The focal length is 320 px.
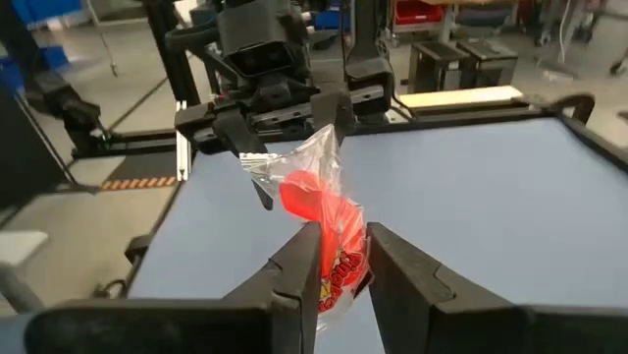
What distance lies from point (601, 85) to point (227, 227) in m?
3.465

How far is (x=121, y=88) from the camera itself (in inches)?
140.42

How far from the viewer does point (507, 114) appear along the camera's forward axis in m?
0.639

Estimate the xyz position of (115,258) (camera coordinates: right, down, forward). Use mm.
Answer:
(-972, 383, 1523)

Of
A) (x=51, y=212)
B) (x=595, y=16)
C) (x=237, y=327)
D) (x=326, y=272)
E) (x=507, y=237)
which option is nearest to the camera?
(x=237, y=327)

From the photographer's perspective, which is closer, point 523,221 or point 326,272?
point 326,272

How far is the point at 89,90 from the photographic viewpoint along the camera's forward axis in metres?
3.613

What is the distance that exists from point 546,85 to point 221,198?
323.3 centimetres

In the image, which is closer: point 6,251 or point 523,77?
point 6,251

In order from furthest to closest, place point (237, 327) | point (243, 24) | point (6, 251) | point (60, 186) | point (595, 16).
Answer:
point (595, 16) → point (60, 186) → point (6, 251) → point (243, 24) → point (237, 327)

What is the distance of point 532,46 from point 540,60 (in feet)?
1.487

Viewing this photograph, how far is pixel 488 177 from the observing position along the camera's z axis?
50.4 cm

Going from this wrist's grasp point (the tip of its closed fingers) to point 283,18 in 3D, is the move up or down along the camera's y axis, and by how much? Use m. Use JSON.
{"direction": "up", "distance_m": 0.131}

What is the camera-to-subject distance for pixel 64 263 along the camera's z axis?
1526 millimetres

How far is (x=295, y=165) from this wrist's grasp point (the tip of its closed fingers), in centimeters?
4.4

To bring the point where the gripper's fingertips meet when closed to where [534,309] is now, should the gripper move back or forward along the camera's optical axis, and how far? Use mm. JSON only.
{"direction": "back", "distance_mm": 73}

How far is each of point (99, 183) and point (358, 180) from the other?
213.3 cm

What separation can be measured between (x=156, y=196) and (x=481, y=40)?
2464mm

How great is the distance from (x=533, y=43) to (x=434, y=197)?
13.784ft

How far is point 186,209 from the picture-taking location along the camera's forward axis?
0.505m

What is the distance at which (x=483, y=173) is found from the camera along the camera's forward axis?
1.687 feet

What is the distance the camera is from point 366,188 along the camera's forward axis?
0.510 m

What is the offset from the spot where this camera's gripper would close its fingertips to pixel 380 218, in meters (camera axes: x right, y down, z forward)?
(0.080, 0.038, 0.343)

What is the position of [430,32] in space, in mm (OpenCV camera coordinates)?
(1208, -1546, 3365)

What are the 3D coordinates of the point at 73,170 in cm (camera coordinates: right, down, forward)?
(-172.7, -5.6, 223.4)

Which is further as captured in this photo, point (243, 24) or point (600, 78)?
point (600, 78)

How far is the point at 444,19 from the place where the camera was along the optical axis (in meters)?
2.775
